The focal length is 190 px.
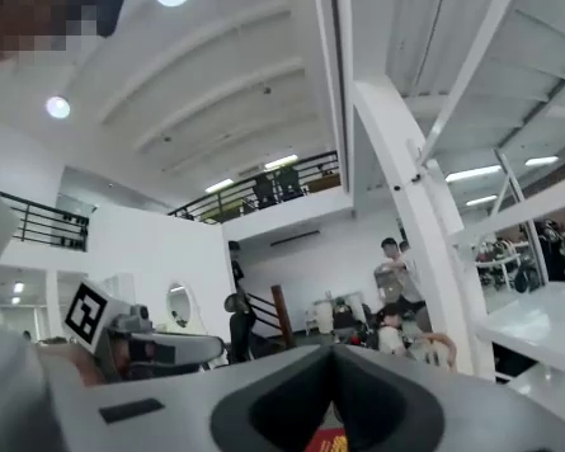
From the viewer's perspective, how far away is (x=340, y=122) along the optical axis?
1879 mm

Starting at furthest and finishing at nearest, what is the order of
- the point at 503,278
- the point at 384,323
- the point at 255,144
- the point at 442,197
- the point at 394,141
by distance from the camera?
the point at 255,144
the point at 503,278
the point at 384,323
the point at 394,141
the point at 442,197

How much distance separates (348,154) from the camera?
2320 millimetres

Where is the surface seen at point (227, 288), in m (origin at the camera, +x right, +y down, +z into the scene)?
(-0.657, 0.715, 2.186)

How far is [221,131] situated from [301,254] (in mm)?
4535

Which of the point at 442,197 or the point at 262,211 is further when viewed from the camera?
the point at 262,211

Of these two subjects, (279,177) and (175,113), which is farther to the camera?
(175,113)

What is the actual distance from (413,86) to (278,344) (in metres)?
4.230

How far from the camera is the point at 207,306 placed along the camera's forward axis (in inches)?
86.72

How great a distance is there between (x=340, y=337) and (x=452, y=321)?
2.809 meters

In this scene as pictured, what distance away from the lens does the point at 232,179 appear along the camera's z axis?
7.609 meters

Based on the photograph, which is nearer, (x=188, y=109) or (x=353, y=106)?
(x=353, y=106)

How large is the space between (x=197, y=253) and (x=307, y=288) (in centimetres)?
287.6

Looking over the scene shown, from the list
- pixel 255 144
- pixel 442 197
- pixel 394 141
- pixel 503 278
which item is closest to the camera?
pixel 442 197

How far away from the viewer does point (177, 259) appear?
2464 millimetres

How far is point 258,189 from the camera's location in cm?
460.7

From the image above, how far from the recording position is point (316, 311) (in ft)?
12.866

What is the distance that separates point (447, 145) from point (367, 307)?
4.098m

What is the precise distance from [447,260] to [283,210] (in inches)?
128.40

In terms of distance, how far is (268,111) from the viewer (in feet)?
17.773

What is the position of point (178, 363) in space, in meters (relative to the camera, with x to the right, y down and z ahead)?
(-0.126, 0.147, 0.179)

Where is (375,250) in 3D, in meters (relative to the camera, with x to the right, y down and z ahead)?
(2.211, 0.574, 4.166)

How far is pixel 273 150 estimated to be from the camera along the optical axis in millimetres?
7065
